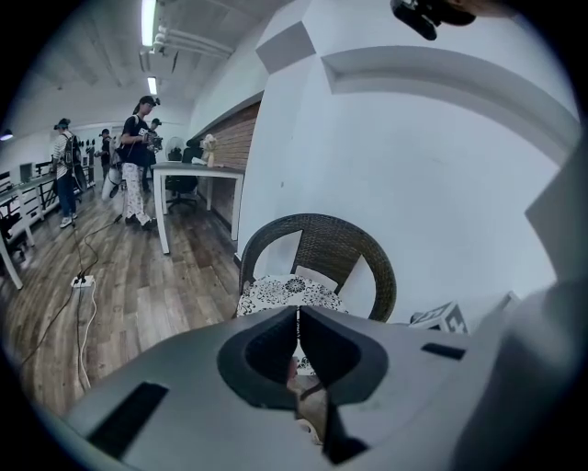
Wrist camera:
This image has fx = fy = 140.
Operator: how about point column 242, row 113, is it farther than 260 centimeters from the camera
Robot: no
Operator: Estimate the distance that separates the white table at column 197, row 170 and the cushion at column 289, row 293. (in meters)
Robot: 1.17 meters
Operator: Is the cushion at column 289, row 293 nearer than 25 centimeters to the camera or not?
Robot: no
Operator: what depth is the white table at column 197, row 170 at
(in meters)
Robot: 0.94 meters
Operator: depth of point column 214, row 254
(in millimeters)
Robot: 1223 millimeters
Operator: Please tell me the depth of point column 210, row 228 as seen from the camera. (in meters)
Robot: 1.67 meters
